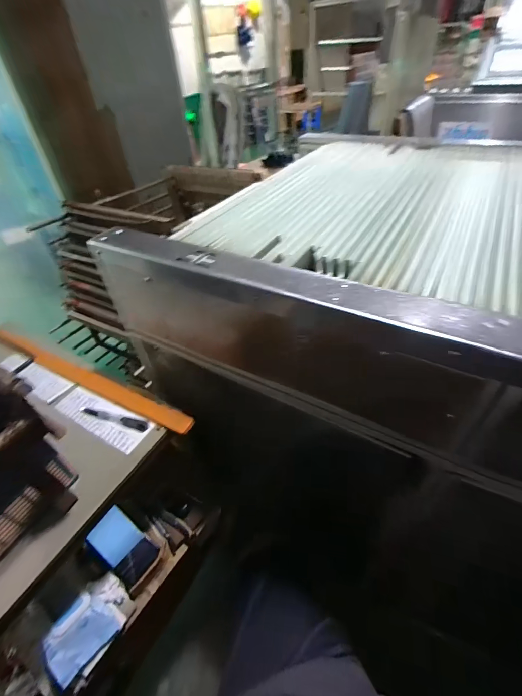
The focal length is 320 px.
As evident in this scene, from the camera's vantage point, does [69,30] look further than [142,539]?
Yes

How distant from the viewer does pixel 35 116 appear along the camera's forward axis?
49.69 inches

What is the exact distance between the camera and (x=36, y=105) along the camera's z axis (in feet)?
4.119

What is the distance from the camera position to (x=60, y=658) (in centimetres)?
47.7

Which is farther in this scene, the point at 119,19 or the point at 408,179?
the point at 119,19

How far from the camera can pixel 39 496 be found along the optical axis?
46.1cm

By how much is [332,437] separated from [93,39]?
1853 millimetres

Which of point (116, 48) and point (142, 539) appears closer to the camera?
point (142, 539)

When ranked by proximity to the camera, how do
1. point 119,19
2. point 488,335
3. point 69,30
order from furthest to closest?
point 119,19 → point 69,30 → point 488,335

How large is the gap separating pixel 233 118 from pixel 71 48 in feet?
2.446

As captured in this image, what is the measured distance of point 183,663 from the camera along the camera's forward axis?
793 mm

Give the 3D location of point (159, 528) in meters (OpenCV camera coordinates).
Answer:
(-0.198, 0.351, 0.632)

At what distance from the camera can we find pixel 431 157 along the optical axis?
2.528ft

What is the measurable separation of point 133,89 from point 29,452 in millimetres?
1805

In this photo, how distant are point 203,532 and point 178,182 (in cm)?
113.3

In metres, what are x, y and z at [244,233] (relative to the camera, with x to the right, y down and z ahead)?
(-0.027, -0.181, 0.514)

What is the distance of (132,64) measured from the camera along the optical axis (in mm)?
1536

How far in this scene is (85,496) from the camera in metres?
0.479

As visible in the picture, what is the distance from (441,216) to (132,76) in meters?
1.746

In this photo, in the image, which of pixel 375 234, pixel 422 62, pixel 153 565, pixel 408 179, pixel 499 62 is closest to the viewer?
pixel 375 234

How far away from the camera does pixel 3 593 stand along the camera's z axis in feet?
1.310

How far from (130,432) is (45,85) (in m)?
1.506

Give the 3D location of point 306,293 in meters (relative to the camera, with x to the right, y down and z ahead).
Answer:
(0.053, -0.063, 0.377)
